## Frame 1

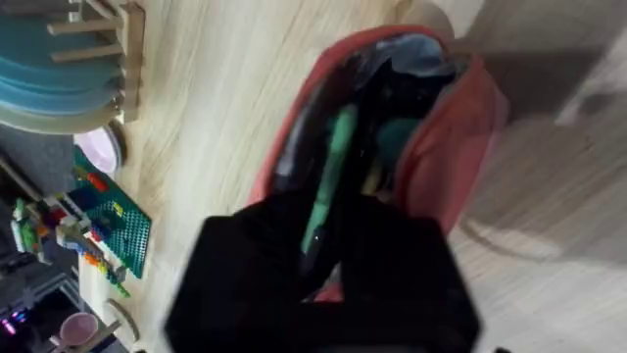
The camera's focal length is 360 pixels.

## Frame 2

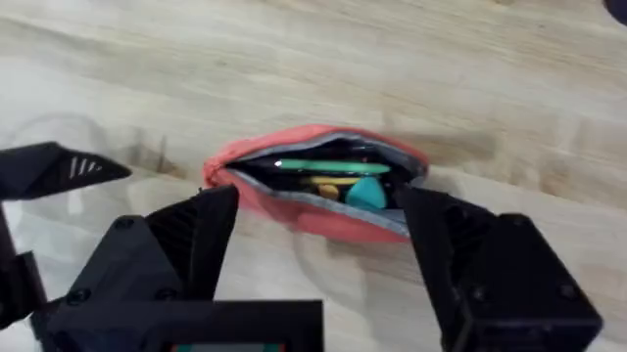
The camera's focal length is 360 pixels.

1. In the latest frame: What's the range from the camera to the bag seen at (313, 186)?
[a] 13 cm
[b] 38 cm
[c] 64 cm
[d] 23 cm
b
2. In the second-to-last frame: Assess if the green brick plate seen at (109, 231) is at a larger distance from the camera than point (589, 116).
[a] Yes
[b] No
a
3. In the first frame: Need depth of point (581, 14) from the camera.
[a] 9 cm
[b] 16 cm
b
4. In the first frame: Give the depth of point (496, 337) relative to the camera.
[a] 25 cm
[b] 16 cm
a
